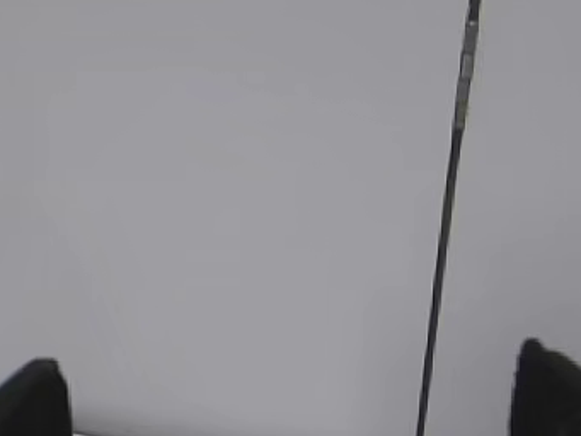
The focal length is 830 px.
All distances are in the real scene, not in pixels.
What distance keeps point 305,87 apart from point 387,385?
17.3 centimetres

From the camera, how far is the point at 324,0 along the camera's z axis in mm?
305

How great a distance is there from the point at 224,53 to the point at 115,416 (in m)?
0.268

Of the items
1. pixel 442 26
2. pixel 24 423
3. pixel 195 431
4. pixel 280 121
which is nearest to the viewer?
pixel 24 423

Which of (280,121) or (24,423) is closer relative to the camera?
(24,423)

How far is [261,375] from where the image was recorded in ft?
1.468

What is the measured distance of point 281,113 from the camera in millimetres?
340

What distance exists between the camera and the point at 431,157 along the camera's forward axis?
13.14 inches

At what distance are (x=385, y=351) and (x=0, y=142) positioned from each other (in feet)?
0.684

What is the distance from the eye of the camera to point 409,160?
337 mm

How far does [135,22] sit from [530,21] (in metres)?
0.150

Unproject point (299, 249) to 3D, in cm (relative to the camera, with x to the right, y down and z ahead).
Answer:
(0.4, 1.5, 38.3)

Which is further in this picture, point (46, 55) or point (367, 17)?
point (46, 55)

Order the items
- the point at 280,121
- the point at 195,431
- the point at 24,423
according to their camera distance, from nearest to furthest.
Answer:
the point at 24,423 → the point at 280,121 → the point at 195,431

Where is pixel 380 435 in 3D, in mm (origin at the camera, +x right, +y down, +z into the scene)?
(49, 118, 452)

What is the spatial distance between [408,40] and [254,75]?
0.208 feet

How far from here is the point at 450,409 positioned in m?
0.424

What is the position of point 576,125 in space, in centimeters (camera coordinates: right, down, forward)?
(10.6, -3.4, 31.0)

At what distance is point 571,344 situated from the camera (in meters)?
0.377

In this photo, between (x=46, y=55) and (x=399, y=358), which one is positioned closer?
(x=46, y=55)

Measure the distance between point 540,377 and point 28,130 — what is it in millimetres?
316

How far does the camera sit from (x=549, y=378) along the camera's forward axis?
11.1cm

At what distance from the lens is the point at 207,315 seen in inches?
16.89
